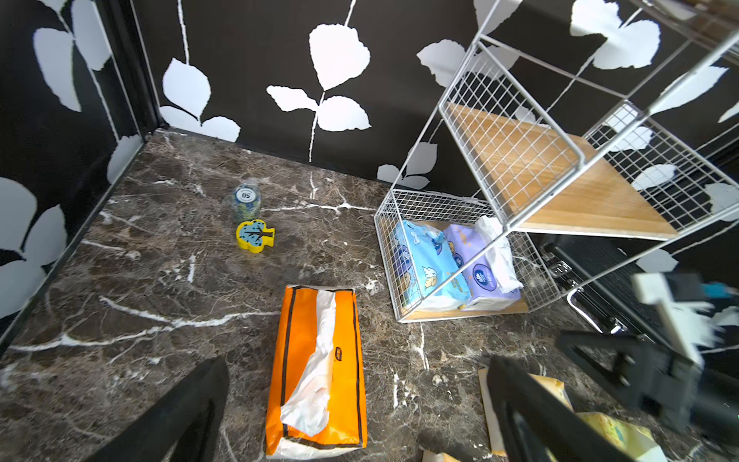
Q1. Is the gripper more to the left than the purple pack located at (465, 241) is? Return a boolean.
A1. true

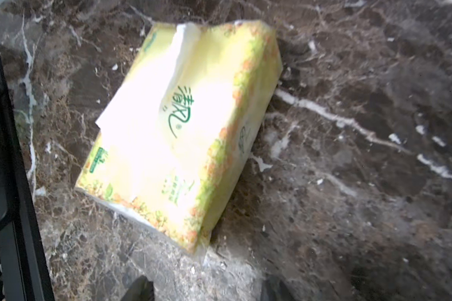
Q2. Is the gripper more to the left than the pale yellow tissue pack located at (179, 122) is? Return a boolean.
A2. false

